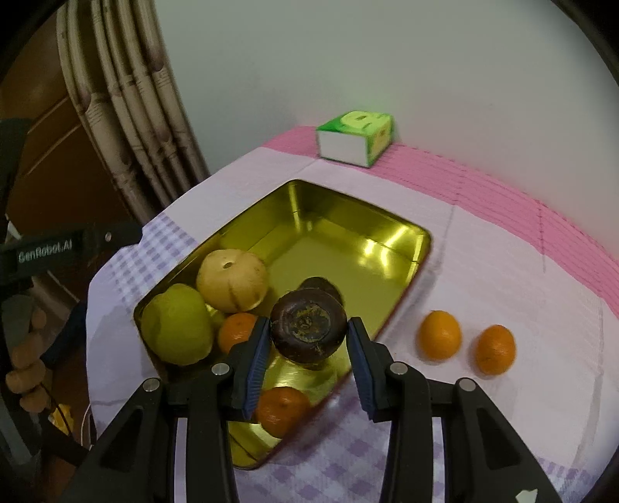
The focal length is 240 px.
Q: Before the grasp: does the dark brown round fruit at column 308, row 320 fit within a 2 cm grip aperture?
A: no
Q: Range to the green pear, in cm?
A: 15.8 cm
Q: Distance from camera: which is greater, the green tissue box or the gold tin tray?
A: the green tissue box
